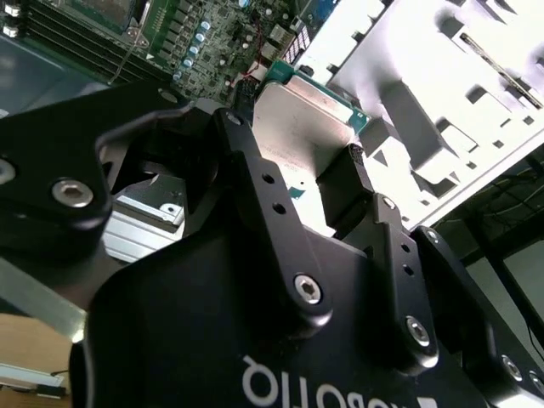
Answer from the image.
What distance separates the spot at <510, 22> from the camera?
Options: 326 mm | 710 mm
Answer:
326 mm
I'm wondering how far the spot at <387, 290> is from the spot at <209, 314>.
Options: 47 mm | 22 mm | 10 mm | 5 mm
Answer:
47 mm
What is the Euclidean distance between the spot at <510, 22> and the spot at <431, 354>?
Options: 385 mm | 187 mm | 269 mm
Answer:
385 mm
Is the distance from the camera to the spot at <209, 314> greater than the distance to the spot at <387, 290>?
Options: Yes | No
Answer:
No
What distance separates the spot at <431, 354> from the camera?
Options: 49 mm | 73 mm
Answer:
73 mm
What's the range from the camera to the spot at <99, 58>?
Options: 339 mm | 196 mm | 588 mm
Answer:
339 mm
